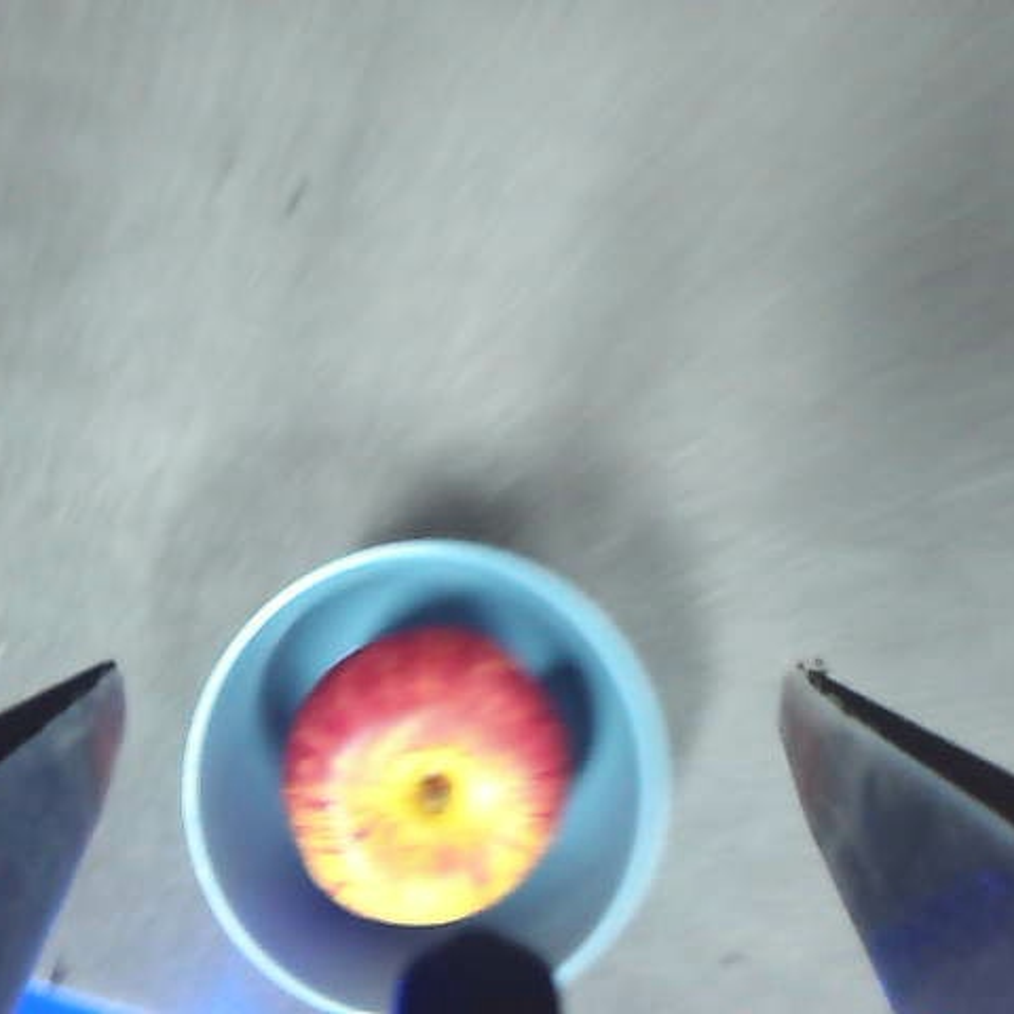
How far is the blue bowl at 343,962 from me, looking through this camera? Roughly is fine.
The camera is 10 inches from the blue bowl at 343,962.
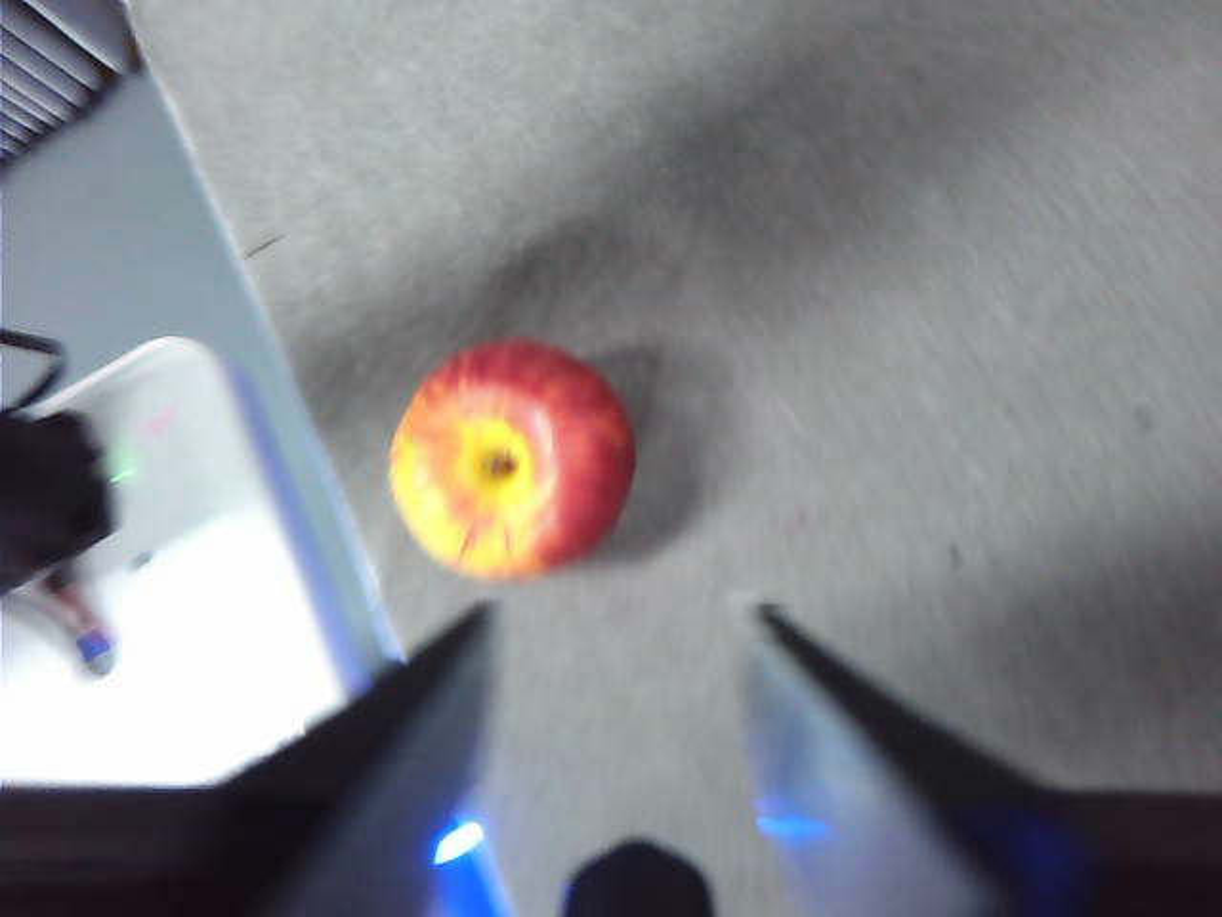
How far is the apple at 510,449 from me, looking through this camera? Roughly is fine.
The camera is 10 inches from the apple at 510,449.
